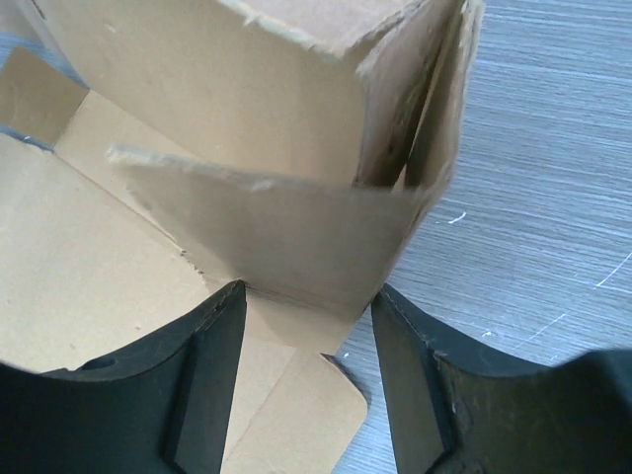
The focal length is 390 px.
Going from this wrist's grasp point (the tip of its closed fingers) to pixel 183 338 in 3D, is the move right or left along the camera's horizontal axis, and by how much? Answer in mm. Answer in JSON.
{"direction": "left", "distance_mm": 28}

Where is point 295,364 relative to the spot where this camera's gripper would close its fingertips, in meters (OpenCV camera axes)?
(-0.007, 0.062, 0.101)

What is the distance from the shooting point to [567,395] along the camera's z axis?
40mm

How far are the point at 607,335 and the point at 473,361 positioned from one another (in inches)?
8.13

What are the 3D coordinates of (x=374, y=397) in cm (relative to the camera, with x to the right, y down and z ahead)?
(4.0, 9.7, 23.9)

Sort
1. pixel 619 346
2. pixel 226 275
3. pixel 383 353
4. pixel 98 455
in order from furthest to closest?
pixel 619 346 → pixel 226 275 → pixel 383 353 → pixel 98 455

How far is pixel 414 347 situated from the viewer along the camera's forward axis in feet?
0.284

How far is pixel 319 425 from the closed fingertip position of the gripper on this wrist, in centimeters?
13.6

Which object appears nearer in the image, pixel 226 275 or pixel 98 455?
pixel 98 455

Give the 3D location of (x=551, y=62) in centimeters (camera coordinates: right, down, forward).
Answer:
(15.4, -11.5, 24.6)

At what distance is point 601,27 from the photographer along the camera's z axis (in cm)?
24.3

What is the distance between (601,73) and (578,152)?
53 millimetres

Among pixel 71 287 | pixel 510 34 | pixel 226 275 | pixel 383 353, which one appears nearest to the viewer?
pixel 383 353

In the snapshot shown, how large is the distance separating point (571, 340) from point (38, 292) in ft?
1.202

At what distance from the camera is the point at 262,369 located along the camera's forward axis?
0.254m

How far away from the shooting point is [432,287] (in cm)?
24.2

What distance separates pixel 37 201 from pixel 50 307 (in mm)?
85

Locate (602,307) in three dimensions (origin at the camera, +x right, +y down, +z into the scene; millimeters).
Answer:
(169, 38, 222)

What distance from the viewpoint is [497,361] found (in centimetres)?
7.2

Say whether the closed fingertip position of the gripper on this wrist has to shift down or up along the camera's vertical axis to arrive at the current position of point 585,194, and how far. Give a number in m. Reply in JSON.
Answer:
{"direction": "up", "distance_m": 0.047}

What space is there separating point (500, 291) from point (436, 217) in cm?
5.9

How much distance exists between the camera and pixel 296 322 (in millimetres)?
190

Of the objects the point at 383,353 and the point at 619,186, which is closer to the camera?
the point at 383,353

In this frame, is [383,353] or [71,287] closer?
[383,353]

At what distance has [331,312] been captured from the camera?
0.166 meters

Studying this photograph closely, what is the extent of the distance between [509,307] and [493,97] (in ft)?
0.442

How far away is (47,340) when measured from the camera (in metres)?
0.285
